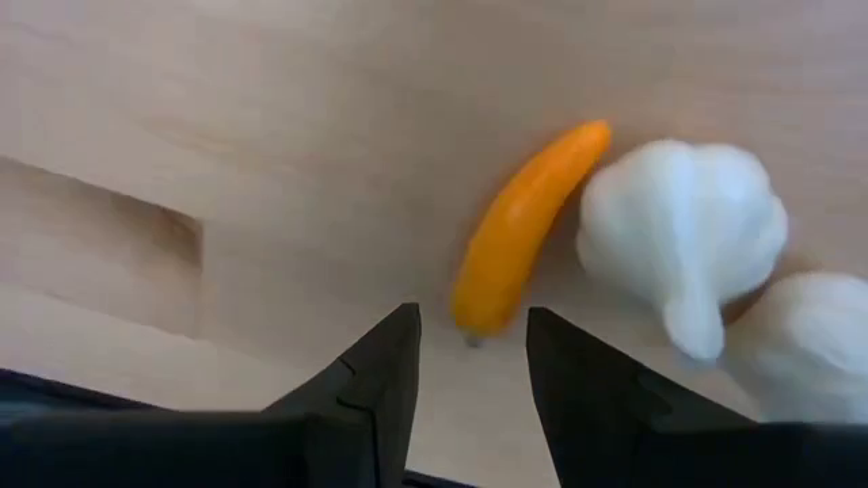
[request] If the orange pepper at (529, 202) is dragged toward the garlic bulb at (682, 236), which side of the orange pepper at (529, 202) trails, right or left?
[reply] left
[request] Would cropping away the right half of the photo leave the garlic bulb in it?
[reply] no
